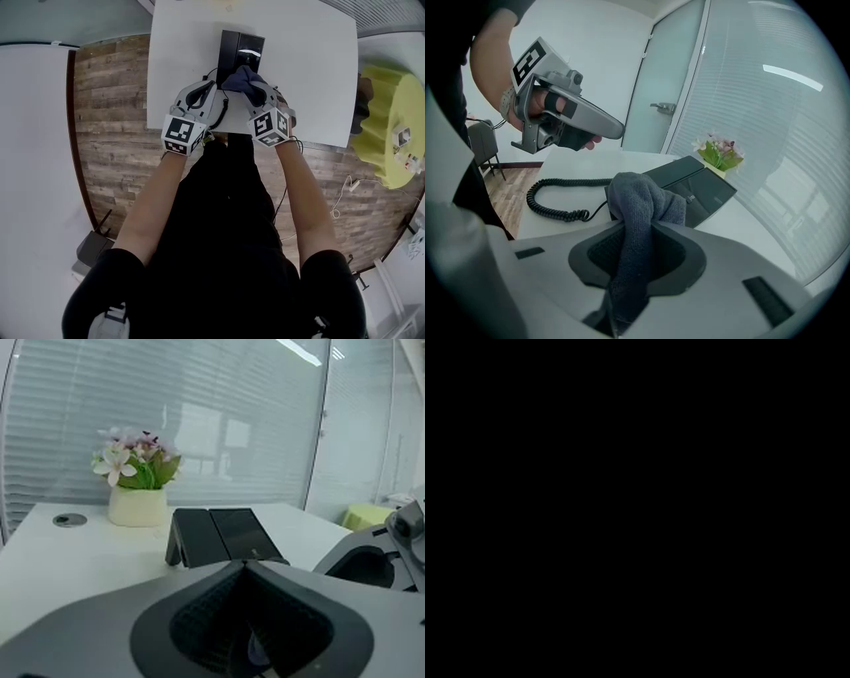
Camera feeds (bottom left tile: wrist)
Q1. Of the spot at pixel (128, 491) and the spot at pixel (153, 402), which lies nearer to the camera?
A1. The spot at pixel (128, 491)

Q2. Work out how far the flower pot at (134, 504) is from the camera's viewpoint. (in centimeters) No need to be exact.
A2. 39 centimetres

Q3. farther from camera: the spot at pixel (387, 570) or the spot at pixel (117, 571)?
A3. The spot at pixel (117, 571)

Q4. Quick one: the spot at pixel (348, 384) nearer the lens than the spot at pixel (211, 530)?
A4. Nope

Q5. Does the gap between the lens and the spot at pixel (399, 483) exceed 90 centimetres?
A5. Yep

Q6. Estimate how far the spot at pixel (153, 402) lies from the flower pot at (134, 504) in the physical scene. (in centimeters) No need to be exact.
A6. 27 centimetres

